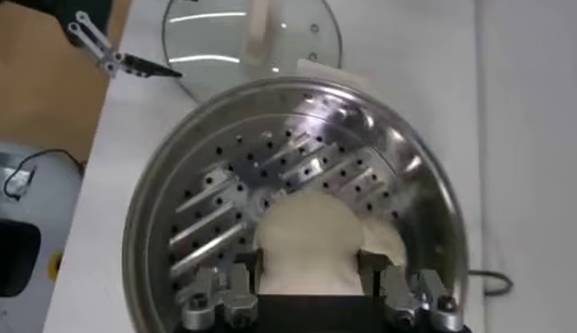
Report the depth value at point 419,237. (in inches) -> 14.5 inches
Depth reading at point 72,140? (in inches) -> 46.6 inches
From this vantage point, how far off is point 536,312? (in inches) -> 18.7 inches
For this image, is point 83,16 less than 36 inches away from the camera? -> yes
